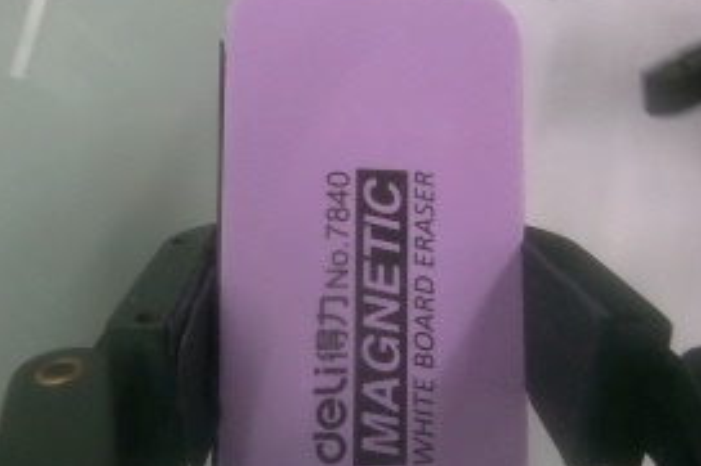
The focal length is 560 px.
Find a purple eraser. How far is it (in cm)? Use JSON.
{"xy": [372, 431], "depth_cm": 7.7}
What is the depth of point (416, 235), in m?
0.082
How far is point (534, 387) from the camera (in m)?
0.081
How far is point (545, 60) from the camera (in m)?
0.333
